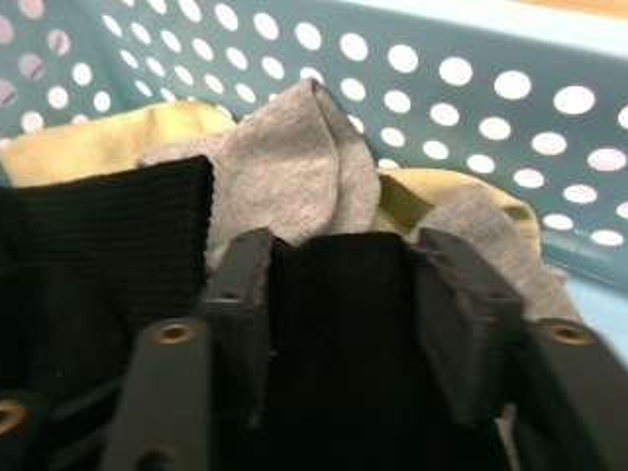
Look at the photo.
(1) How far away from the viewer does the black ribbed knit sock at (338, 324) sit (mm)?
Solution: It's roughly 81mm from the lens.
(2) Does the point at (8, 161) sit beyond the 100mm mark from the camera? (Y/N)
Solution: Y
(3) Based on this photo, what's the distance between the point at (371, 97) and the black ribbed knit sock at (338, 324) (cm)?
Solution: Somewhere around 8.3cm.
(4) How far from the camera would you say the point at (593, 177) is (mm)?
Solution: I'd say 122mm.
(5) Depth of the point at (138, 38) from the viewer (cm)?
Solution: 16.6cm from the camera.
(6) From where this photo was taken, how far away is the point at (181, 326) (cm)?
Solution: I'd say 6.8cm.
